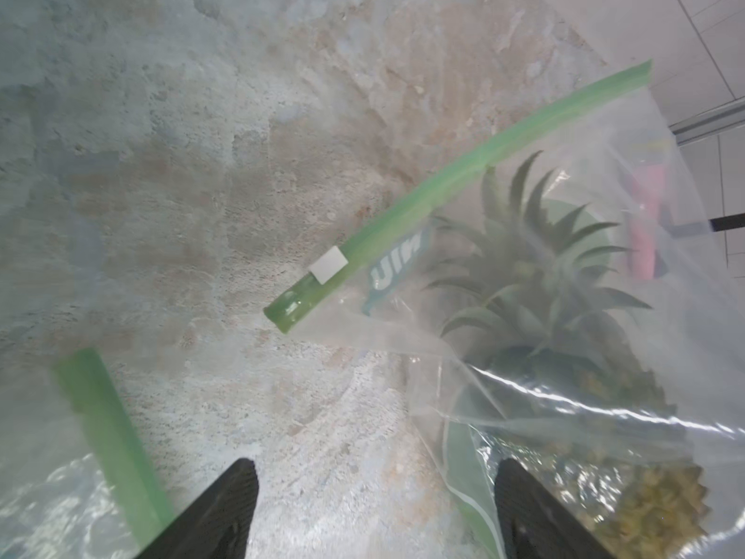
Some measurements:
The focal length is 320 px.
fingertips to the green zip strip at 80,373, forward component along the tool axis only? Approximately 1.2 in.
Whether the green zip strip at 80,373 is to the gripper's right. No
